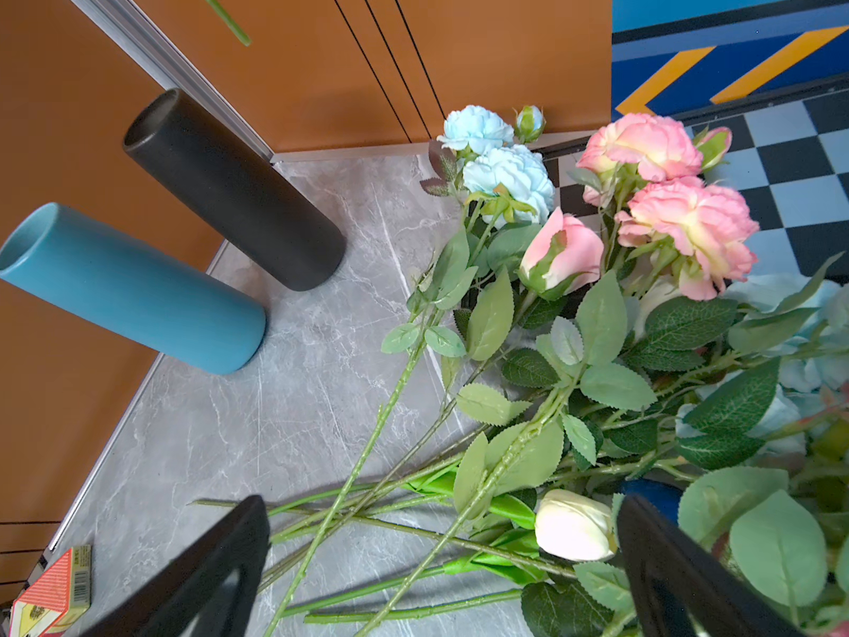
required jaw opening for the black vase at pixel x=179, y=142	8 cm.
